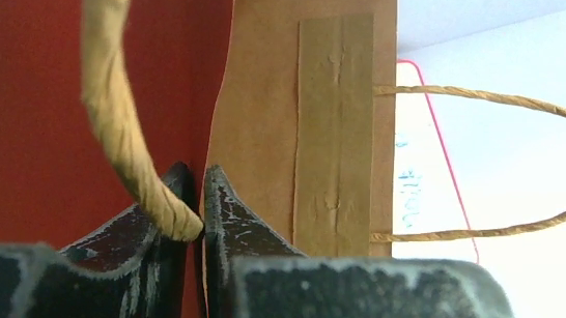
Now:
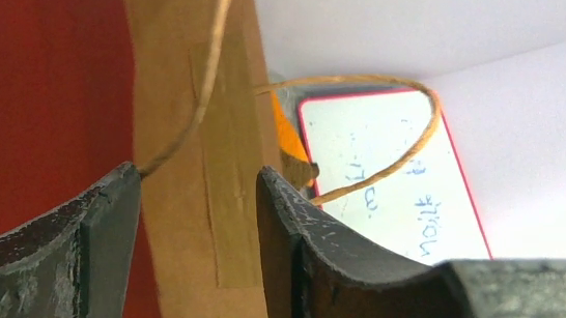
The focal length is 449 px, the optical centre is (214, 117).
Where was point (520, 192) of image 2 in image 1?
[496, 165]
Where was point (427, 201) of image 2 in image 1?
[409, 174]
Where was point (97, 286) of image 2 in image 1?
on the gripper
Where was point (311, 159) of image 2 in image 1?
hidden
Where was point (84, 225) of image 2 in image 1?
on the gripper
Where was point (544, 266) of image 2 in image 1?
on the gripper
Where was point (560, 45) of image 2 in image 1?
[538, 20]
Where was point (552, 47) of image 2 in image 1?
[530, 22]
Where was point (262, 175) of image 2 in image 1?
on the gripper
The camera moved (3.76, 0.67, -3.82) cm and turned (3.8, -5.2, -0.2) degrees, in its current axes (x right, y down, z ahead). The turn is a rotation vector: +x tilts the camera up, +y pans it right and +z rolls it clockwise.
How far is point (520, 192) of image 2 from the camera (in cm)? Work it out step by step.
Match in image 1: (496, 165)
Lens distortion: small
Without the rotation = (496, 165) rotated by (-3.8, 5.2, 0.2) degrees = (559, 201)
Shift in x = 559 - 520 = 39 px
Pixels from centre = 559 - 214 = 345 px
Depth = (focal length × move right - pixels from centre × move ahead) / shift = (449 × 3.76 - 345 × (-3.82)) / 39 = (1688.24 - (-1317.9)) / 39 = 3006.14 / 39 = 77.1 cm
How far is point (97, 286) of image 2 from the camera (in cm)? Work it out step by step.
Match in image 1: it moves with the camera, so can't triangulate
Depth by eye ≈ 9.8 cm
